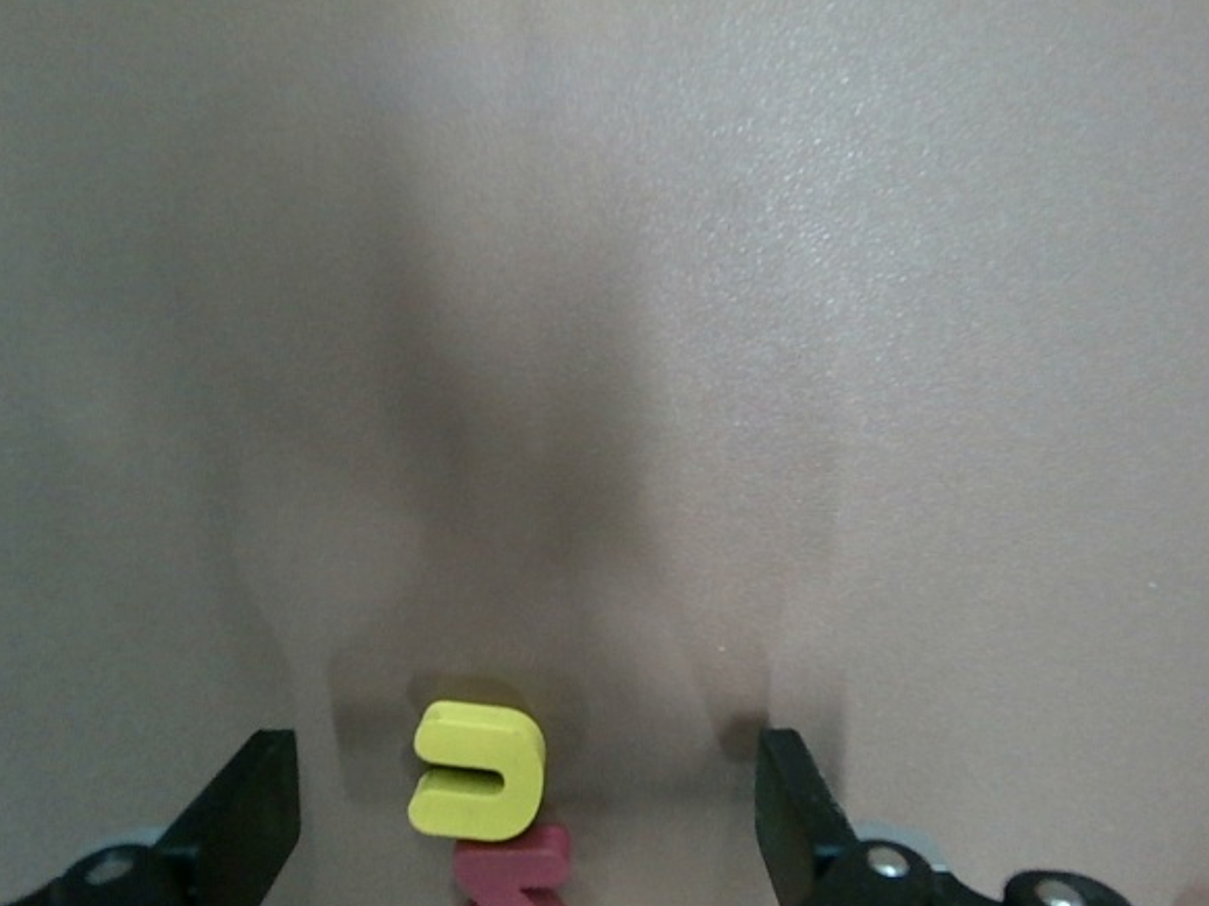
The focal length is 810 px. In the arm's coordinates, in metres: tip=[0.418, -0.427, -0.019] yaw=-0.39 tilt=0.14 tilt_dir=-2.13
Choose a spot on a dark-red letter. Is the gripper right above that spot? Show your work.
Dark-red letter: pixel (515, 884)
Spot straight below the gripper: (528, 750)
Offset right in the picture ≈ -0.001 m
Offset up in the picture ≈ -0.018 m
Picture right, in the arm's axes = (cos(yaw), sin(yaw)) = (cos(-0.39), sin(-0.39)) = (0.925, -0.380)
Picture up, in the arm's axes = (-sin(yaw), cos(yaw)) = (0.380, 0.925)
Move = offset right × picture right + offset up × picture up = -0.001 × (0.925, -0.380) + (-0.018) × (0.380, 0.925) = (-0.008, -0.016) m
Goal = tip + move = (0.418, -0.427) + (-0.008, -0.016) = (0.410, -0.443) m
Distance to move = √((-0.008)² + (-0.016)²) = 0.018 m
Lined up (within 0.02 m)? 0.018 < 0.02, so yes
